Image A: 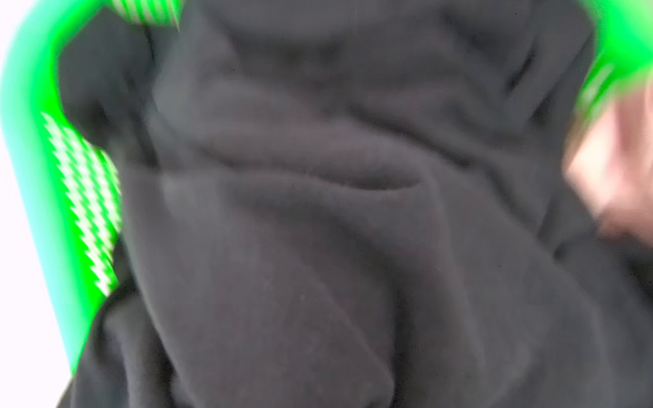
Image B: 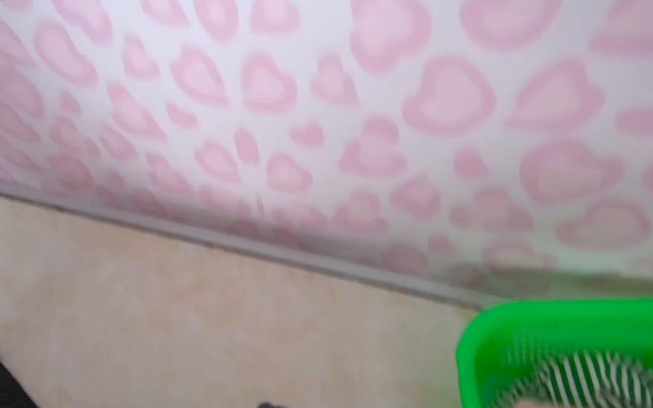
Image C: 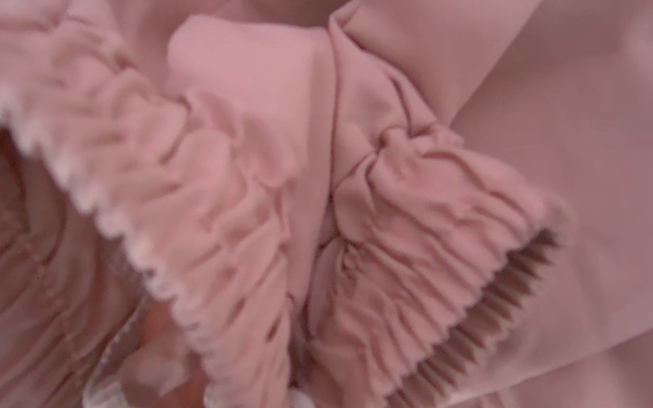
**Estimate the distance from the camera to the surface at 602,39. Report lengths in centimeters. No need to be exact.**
Around 10 cm.

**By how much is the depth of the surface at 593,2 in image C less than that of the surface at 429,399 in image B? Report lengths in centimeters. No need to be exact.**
33 cm.

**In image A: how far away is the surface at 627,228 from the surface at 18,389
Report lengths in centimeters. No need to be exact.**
Around 36 cm.

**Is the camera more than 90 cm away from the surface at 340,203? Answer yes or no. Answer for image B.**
No.

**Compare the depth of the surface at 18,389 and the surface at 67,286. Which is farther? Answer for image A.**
The surface at 18,389.

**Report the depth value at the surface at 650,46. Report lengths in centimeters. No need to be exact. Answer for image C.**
Around 10 cm.

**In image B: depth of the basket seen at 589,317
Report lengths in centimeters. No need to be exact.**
Around 39 cm.

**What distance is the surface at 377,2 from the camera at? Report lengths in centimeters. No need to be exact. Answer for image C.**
Around 10 cm.

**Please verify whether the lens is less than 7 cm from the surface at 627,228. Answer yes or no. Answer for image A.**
No.

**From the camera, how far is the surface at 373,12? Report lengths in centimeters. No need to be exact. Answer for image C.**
Around 10 cm.

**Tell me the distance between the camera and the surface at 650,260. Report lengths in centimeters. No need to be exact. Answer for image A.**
Around 17 cm.

